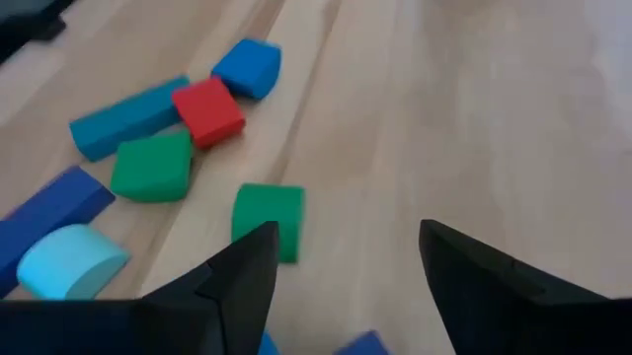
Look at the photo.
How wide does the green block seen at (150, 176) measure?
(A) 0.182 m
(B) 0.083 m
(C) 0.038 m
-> C
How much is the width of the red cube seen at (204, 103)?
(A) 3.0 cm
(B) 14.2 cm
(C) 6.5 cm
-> A
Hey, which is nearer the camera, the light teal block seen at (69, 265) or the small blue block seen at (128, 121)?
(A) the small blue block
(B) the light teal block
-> B
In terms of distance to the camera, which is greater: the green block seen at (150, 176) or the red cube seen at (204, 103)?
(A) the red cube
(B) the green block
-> A
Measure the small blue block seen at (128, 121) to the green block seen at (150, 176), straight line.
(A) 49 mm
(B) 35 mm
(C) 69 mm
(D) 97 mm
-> A
